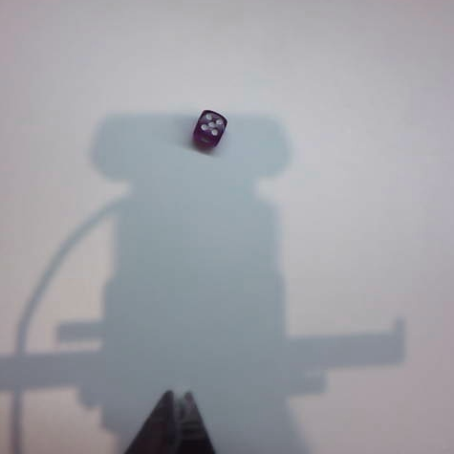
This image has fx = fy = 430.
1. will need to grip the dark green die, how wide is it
No dark green die in view, so I can't say.
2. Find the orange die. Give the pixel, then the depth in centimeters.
I can't find the orange die in this picture.
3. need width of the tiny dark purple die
1.2cm
